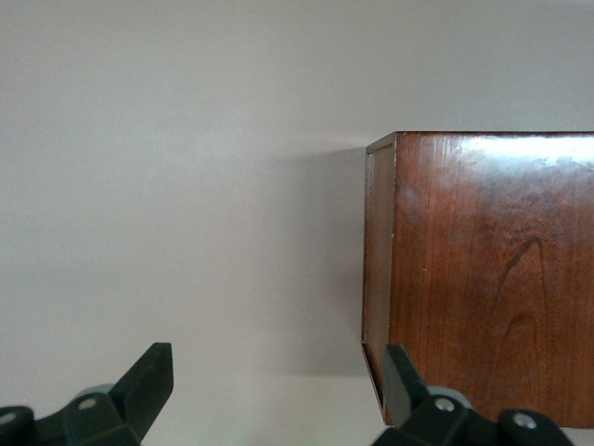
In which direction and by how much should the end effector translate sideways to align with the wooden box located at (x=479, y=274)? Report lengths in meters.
It comes to 0.211 m to the right.
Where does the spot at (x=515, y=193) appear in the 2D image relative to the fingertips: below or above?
The spot at (x=515, y=193) appears above the fingertips in the 2D image.
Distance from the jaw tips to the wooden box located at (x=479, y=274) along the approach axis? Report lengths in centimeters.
23.7 cm ahead.
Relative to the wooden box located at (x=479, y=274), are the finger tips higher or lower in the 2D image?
The finger tips are lower in the 2D image.
